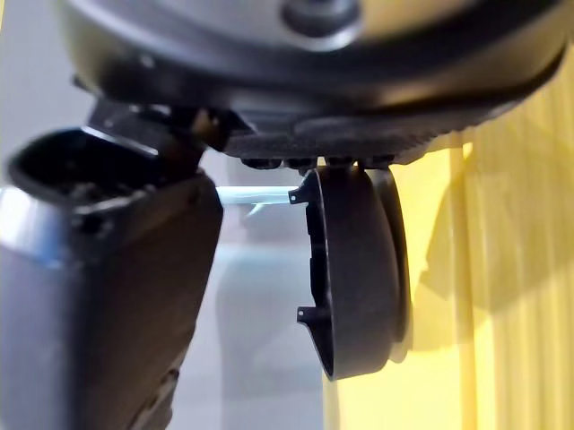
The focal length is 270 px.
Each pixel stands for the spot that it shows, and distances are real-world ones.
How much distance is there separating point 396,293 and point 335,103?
0.10 m

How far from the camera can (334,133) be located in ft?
0.20

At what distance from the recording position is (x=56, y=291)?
0.139ft

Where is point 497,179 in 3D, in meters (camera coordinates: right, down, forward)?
(0.071, -0.015, 0.095)

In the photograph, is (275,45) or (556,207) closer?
(275,45)

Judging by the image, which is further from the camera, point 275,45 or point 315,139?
point 315,139

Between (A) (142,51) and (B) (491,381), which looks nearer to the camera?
(A) (142,51)

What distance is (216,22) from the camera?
0.135ft

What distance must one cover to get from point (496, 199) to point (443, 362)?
0.256 feet

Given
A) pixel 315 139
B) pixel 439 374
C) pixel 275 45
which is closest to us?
pixel 275 45

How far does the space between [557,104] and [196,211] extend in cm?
11.6

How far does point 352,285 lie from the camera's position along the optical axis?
0.388ft

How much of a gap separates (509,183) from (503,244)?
21mm

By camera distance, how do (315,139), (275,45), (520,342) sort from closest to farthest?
(275,45) < (315,139) < (520,342)

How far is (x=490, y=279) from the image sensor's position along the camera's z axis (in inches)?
3.72

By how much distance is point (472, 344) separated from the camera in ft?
0.35

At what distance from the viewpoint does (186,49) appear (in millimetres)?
42

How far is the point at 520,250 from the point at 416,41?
0.08 meters

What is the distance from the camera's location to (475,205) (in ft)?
0.32

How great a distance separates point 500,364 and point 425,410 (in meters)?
0.07

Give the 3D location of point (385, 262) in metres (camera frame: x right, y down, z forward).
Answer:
(0.041, 0.019, 0.122)

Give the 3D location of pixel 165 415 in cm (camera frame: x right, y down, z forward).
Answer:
(-3.8, 5.7, 7.9)

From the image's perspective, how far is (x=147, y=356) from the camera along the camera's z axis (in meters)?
0.06
